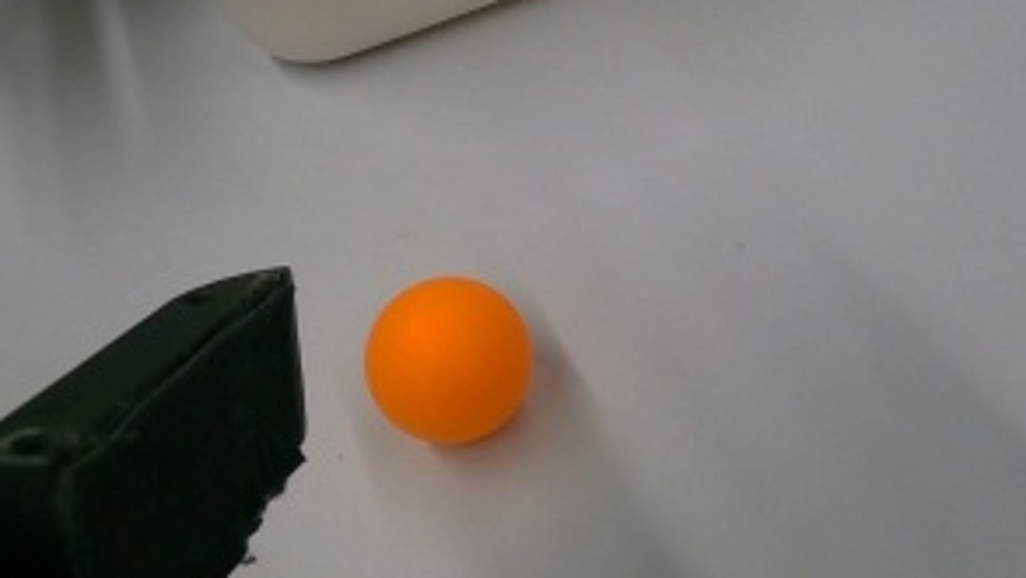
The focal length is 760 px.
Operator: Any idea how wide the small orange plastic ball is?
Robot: 0.039m
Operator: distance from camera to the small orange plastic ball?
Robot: 0.172m
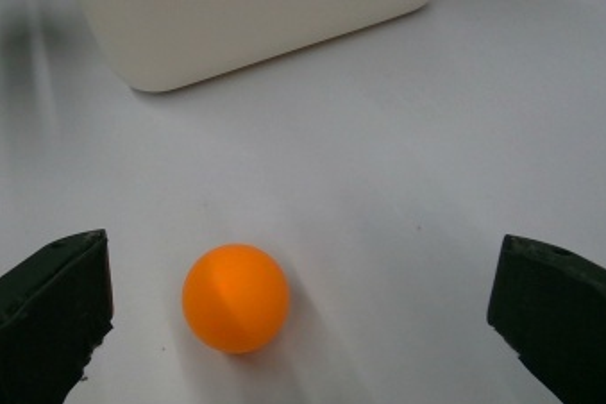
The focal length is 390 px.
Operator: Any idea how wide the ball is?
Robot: 0.038m
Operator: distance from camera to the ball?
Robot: 0.133m
